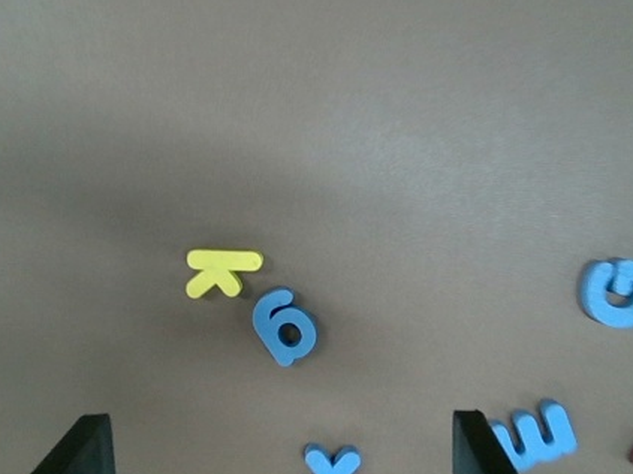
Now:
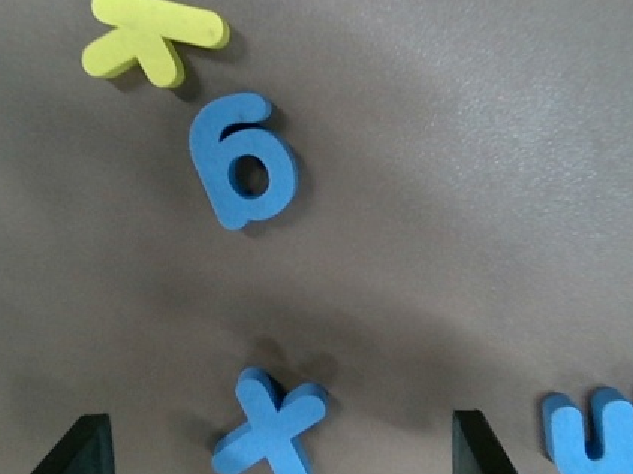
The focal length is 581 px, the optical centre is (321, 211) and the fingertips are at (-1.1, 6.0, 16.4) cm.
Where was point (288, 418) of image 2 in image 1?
[339, 470]
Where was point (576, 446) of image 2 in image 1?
[509, 448]
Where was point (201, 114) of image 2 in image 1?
[257, 306]
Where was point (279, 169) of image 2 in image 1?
[305, 327]
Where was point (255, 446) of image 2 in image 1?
out of view
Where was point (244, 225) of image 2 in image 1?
[292, 362]
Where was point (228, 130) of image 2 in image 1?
[273, 312]
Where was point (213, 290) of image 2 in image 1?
[279, 402]
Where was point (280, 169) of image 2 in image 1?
[306, 327]
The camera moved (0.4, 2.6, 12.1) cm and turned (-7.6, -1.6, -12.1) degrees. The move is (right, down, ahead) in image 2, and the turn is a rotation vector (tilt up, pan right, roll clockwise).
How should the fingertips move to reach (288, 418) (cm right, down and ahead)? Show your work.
Match in image 1: (339, 470)
Lens distortion: small
With the camera's turn undone = (339, 470) rotated by (7.6, 1.6, 12.1) degrees = (310, 383)
Parallax in y = 383 - 418 = -35 px
Pixels from centre = 383 - 211 = 172 px
Depth = (focal length * move down - pixels from centre * move ahead) / parallax = (581 * 2.6 - 172 * 12.1) / (-35) = (1510.6 - 2081.2) / (-35) = -570.6 / (-35) = 16.3 cm
Right of the camera = (x - centre x) * depth / focal length = (288 - 321) * 16.3 / 581 = -0.9 cm
Down from the camera = (y - centre y) * depth / focal length = (418 - 211) * 16.3 / 581 = 5.8 cm
Offset = (right, down, depth) - fingertips = (-0.9, 5.8, 16.3) - (-1.1, 6.0, 16.4) = (0.2, -0.2, -0.1) cm
Would closing now pinch that exact spot? yes
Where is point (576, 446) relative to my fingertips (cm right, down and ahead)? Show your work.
Match in image 1: (509, 448)
Lens distortion: small
With the camera's turn undone = (509, 448) rotated by (7.6, 1.6, 12.1) degrees = (474, 398)
Parallax in x = 474 - 576 = -102 px
Pixels from centre = 474 - 321 = 153 px
Depth = (focal length * move right - pixels from centre * move ahead) / parallax = (581 * 0.4 - 153 * 12.1) / (-102) = (232.4 - 1851.3) / (-102) = -1618.9 / (-102) = 15.9 cm
Right of the camera = (x - centre x) * depth / focal length = (576 - 321) * 15.9 / 581 = 7.0 cm
Down from the camera = (y - centre y) * depth / focal length = (446 - 211) * 15.9 / 581 = 6.4 cm
Offset = (right, down, depth) - fingertips = (7.0, 6.4, 15.9) - (-1.1, 6.0, 16.4) = (8.1, 0.4, -0.5) cm
Would closing now pinch that exact spot? no
